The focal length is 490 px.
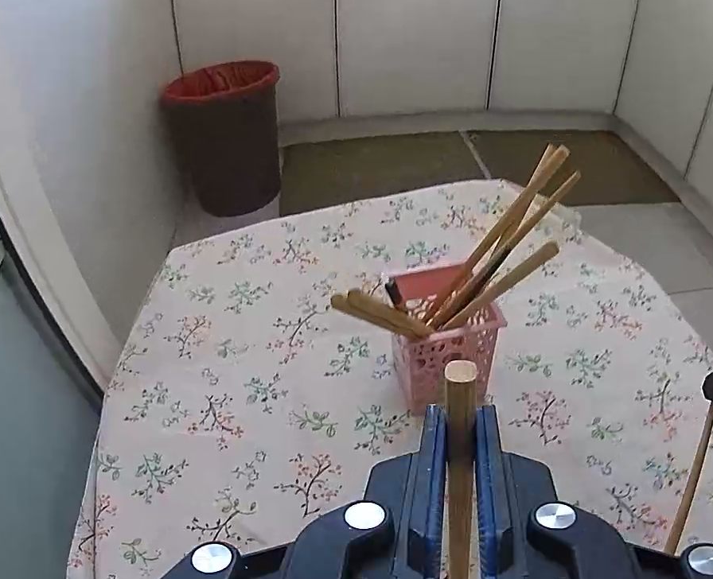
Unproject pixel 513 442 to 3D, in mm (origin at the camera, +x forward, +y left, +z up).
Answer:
(374, -126, -127)

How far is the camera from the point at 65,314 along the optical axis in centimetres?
41.3

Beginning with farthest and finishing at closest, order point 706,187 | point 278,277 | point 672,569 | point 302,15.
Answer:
point 302,15 → point 706,187 → point 278,277 → point 672,569

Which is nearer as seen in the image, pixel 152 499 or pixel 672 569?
pixel 672 569

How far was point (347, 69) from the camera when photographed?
45.52 inches

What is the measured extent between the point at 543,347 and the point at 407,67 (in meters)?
0.951

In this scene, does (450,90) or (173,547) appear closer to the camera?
(173,547)

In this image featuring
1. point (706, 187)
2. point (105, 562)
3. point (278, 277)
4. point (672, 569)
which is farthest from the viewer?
point (706, 187)

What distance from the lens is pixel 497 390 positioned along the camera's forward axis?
1.353 feet

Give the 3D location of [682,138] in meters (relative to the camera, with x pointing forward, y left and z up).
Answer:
(0.959, -0.769, 0.382)

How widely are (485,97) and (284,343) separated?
3.388 feet

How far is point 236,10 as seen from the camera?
101.9 centimetres

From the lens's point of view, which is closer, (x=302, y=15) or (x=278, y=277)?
(x=278, y=277)

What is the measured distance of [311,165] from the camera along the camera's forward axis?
1.234 metres

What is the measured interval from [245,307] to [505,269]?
11.23 inches

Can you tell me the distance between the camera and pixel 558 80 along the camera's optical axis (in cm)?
118.7

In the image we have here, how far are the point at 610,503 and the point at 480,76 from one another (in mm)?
1144

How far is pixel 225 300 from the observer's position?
0.524 m

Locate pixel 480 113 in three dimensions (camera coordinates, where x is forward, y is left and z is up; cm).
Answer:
(126.8, -32.6, 49.2)

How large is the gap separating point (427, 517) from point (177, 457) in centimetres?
36.5

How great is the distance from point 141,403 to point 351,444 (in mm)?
212

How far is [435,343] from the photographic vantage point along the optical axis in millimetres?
342

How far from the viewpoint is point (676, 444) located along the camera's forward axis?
1.129ft
